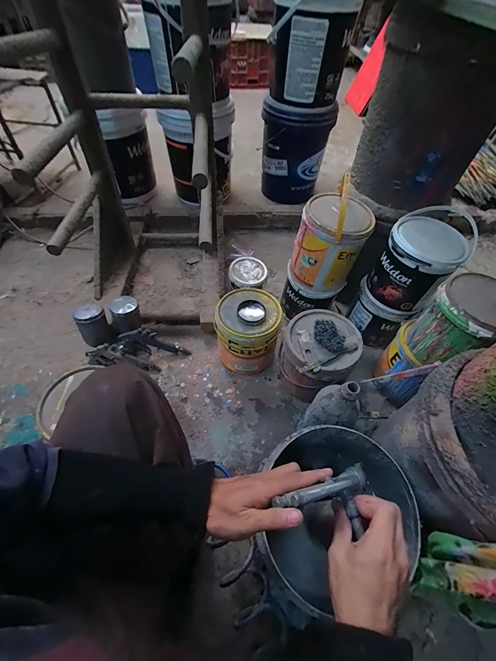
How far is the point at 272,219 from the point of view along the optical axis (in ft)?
4.417

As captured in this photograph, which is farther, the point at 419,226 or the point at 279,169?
the point at 279,169

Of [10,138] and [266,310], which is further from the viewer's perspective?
[10,138]

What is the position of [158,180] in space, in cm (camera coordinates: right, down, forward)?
(-49.2, -83.0, 159.6)

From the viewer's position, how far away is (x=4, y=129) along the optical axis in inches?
64.78

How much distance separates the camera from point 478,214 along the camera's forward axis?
139.3cm

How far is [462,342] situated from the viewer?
1.962 ft

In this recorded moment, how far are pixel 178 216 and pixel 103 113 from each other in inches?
17.67

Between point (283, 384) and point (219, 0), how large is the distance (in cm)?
117.5

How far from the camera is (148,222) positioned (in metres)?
1.311

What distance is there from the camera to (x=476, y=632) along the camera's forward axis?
0.573 metres

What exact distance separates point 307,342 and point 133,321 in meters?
0.601

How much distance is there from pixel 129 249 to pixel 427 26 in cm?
104.4

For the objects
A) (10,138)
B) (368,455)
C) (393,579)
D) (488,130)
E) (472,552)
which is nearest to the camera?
(393,579)

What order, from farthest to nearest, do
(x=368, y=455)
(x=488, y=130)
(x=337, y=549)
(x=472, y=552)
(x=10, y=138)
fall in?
(x=10, y=138), (x=488, y=130), (x=368, y=455), (x=472, y=552), (x=337, y=549)

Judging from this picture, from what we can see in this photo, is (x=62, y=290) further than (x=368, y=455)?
Yes

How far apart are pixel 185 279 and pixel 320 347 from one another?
0.649 m

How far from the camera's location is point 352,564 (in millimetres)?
280

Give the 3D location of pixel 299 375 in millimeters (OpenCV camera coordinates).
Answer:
(131, 115, 743)

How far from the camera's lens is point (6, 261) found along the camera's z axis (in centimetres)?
120.2

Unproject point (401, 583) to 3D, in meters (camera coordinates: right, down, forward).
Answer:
(0.144, 0.237, 0.271)

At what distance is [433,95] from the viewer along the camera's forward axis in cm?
57.5

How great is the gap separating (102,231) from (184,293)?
0.353 meters
